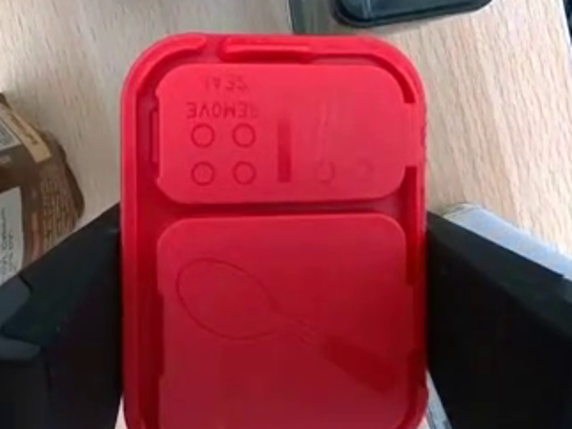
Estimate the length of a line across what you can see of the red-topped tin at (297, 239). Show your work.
True size ≈ 4.7 cm
Endpoints: (121, 239), (425, 239)
Size in pixels = 425 − 121 = 304 px
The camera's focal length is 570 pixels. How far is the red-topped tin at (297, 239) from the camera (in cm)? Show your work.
Depth = focal length × true size / size in pixels = 570 × 4.7 / 304 = 8.8 cm
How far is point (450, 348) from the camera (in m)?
0.084
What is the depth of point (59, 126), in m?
0.190
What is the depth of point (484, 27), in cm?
18.0
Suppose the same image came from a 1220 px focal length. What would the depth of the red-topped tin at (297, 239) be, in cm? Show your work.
Depth = focal length × true size / size in pixels = 1220 × 4.7 / 304 = 18.9 cm
